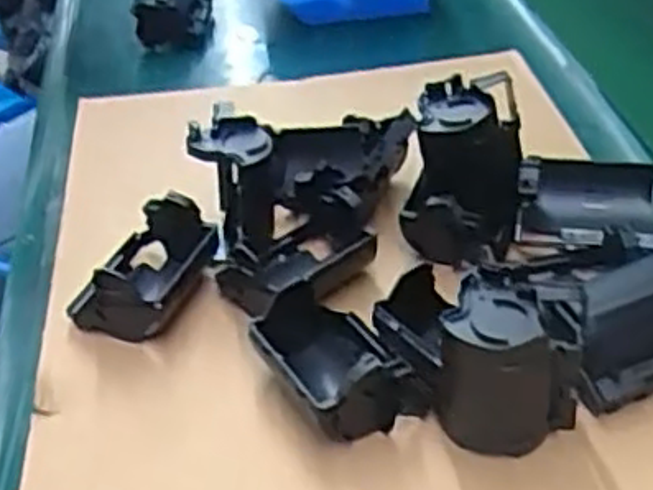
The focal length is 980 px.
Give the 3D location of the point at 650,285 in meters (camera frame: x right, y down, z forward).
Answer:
(0.135, 0.017, 0.407)

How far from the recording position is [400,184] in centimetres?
56.9

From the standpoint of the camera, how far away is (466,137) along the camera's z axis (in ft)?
1.56

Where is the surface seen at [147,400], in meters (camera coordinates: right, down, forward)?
(-0.078, 0.068, 0.432)

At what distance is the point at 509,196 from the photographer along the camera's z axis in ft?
1.65

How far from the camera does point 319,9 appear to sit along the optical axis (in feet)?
2.53

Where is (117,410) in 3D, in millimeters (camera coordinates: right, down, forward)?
(-91, 72, 431)

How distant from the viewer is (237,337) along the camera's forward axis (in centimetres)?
45.6

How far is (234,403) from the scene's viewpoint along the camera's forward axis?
0.42 meters

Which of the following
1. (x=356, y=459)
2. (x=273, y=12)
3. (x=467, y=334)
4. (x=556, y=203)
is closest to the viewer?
(x=467, y=334)

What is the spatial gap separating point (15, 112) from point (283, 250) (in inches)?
15.83

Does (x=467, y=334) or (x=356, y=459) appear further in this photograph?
(x=356, y=459)

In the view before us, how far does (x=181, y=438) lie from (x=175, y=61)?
0.41 m

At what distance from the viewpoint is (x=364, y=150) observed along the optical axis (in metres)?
0.51

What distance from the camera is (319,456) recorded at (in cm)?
40.0

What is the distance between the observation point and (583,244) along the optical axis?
483mm

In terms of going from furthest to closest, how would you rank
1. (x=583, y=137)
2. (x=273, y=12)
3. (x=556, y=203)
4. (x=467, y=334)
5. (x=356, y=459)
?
(x=273, y=12) → (x=583, y=137) → (x=556, y=203) → (x=356, y=459) → (x=467, y=334)

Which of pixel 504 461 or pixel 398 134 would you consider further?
pixel 398 134

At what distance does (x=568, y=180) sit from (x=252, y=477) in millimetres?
234

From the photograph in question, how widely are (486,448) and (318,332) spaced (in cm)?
9.6

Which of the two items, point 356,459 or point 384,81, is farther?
point 384,81

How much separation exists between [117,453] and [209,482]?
0.143 feet

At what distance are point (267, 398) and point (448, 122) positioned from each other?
15.9cm
